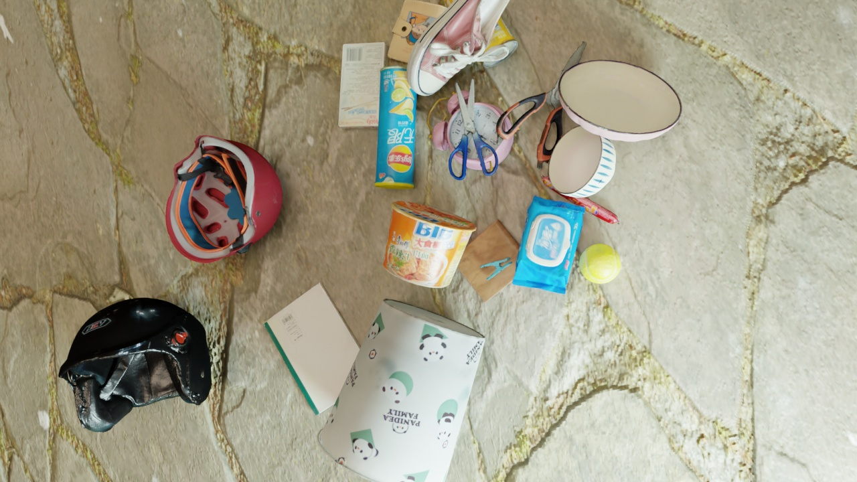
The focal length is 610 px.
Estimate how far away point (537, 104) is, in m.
1.016
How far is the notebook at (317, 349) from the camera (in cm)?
117.2
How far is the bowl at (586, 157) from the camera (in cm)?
99.8
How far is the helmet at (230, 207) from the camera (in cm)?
116.0
